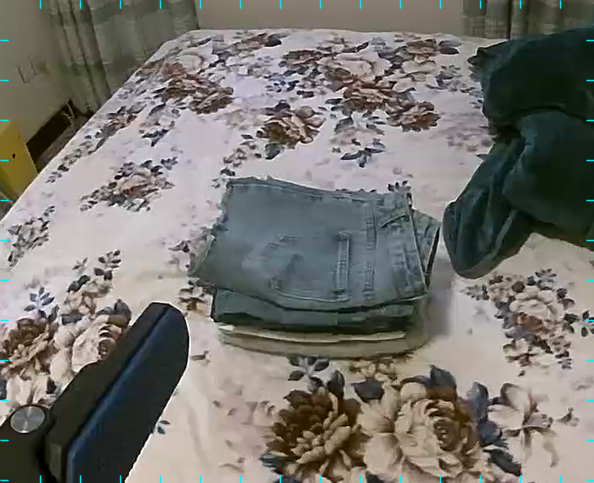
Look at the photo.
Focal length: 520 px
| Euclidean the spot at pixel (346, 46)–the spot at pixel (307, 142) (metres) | 0.51 |
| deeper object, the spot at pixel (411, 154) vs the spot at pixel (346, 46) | spot at pixel (346, 46) |
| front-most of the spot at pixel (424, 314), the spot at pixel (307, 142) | spot at pixel (424, 314) |
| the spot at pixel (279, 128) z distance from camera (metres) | 1.27 |
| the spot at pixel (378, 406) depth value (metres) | 0.74 |
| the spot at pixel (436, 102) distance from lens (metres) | 1.26 |
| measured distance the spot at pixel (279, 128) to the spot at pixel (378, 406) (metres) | 0.76 |
